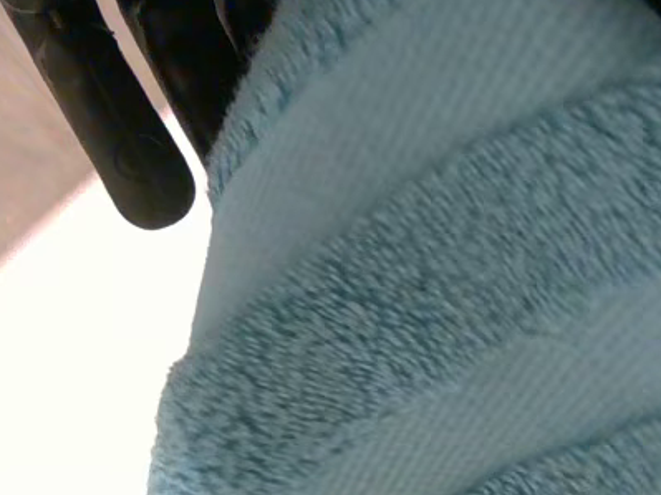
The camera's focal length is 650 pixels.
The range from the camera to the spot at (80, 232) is 61 centimetres.
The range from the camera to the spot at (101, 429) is 39 centimetres.
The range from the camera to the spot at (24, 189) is 67 centimetres.
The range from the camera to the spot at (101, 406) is 40 centimetres.
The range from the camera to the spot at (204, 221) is 50 centimetres.
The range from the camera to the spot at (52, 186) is 68 centimetres.
